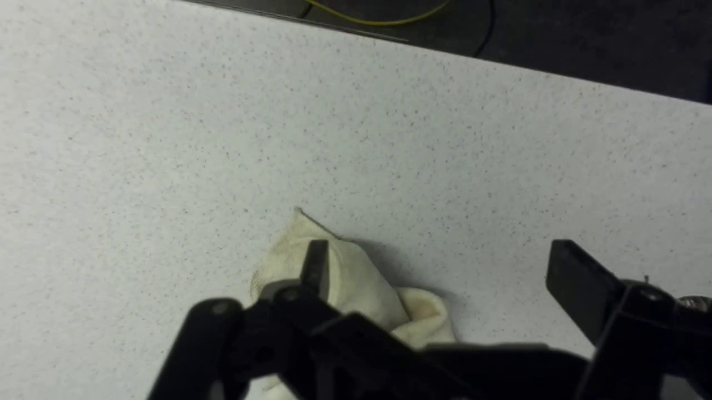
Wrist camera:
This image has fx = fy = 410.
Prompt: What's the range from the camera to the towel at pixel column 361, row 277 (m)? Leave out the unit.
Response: 0.316

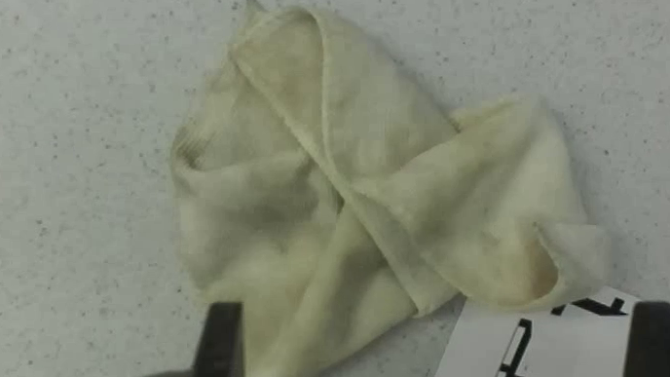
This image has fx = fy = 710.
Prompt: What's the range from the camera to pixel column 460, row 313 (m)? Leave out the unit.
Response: 0.370

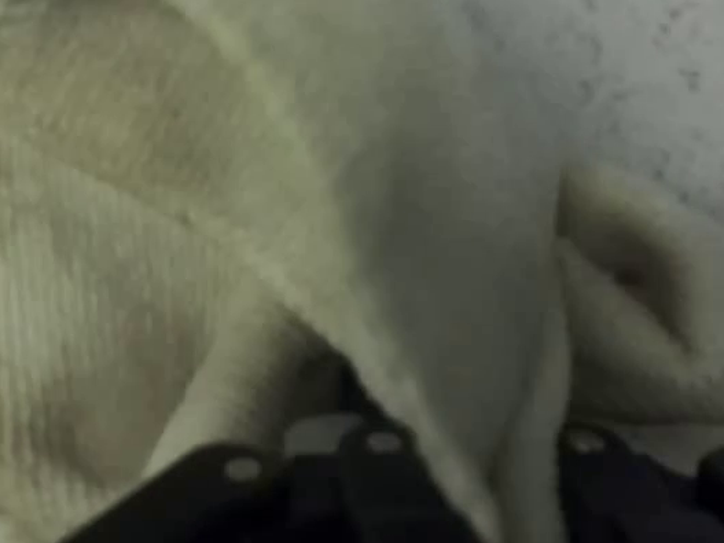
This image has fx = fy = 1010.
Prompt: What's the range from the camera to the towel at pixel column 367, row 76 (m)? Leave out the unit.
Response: 0.131

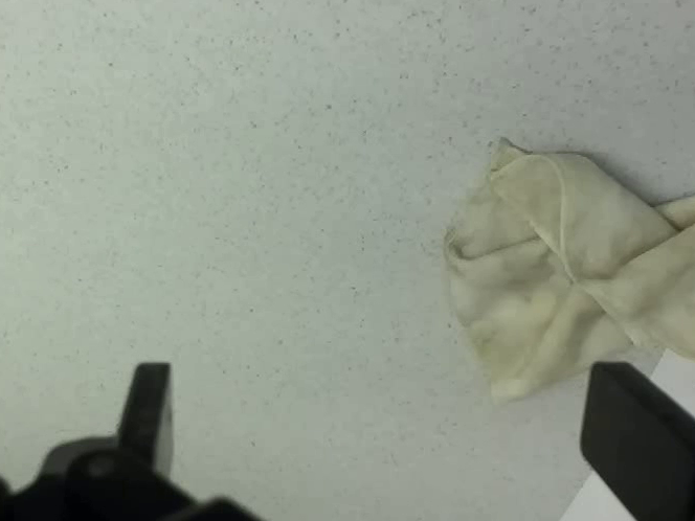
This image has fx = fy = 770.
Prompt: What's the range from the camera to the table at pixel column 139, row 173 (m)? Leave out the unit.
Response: 0.518

